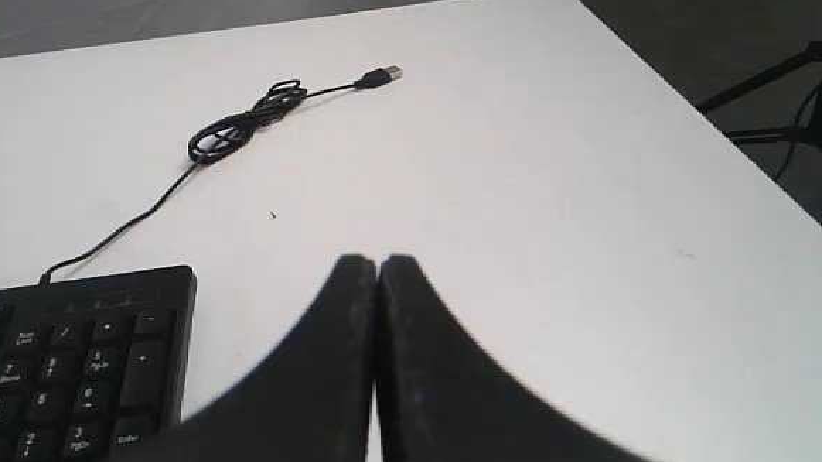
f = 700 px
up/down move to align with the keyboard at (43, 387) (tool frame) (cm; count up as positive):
-11
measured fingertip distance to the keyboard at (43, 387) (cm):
21
